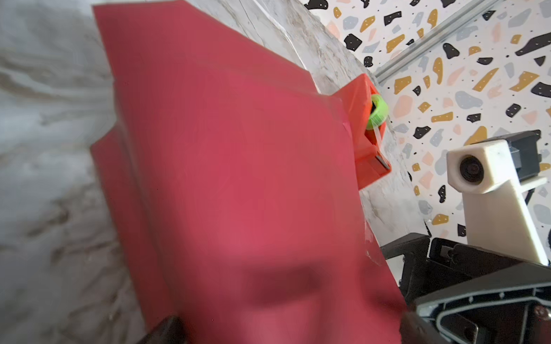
depth check: point <49, 25> vs point <64, 217>, which is farther
[A] point <49, 25>
[B] point <64, 217>
-> [A] point <49, 25>
depth check: point <388, 215> vs point <412, 335>, which is farther
[A] point <412, 335>
[B] point <388, 215>
-> [B] point <388, 215>
depth check: point <467, 125> vs point <24, 194>, which is farther
[A] point <467, 125>
[B] point <24, 194>
-> [A] point <467, 125>
Depth reading at point <294, 32>?
[A] 19.0 centimetres
[B] 39.2 centimetres
[C] 13.2 centimetres
[D] 27.3 centimetres
-> [B] 39.2 centimetres
Any idea how far point <294, 32> is from point <49, 25>?
[A] 31.3 centimetres
[B] 62.3 centimetres
-> [A] 31.3 centimetres
How far is it from point <412, 335> over to point <388, 215>?
[A] 36.3 centimetres
[B] 339.6 centimetres
[C] 76.5 centimetres
[D] 161.2 centimetres
-> [A] 36.3 centimetres
How far is it from point <24, 194> over to point <64, 217>?
[A] 1.7 centimetres
[B] 2.9 centimetres
-> [A] 1.7 centimetres
